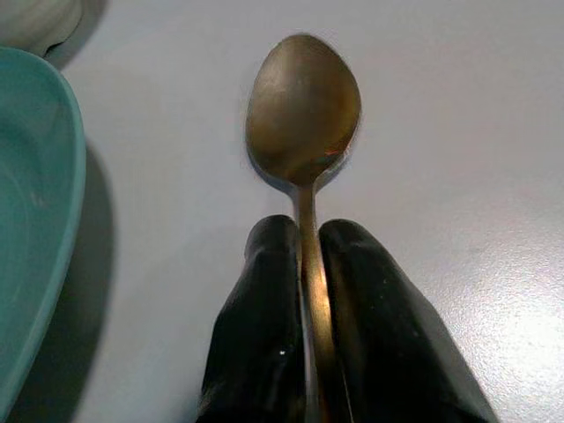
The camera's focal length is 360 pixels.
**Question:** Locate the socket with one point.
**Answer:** This image doesn't seem to have a socket in it.

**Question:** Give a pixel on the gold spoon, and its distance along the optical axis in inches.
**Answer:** (x=303, y=114), 4.7 inches

